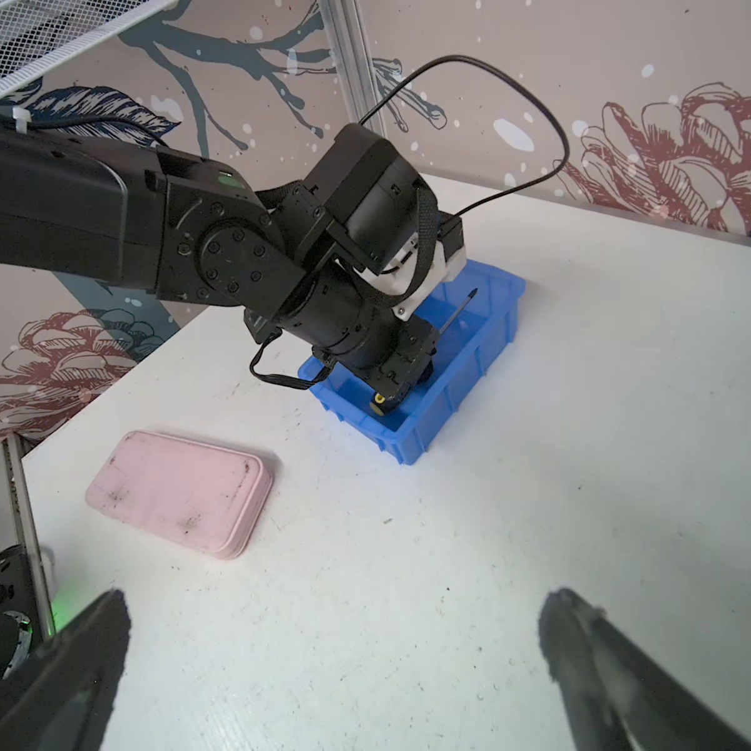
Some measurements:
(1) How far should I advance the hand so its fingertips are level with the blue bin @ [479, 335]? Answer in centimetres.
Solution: 28.0 cm
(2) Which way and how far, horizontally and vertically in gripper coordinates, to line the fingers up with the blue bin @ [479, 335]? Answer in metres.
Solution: right 0.128 m, down 0.054 m
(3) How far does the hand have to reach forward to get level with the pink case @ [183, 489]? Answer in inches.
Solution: 10.1 in
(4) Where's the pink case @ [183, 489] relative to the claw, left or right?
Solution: left
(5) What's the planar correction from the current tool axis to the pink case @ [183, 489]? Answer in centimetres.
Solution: left 14.6 cm, down 19.5 cm
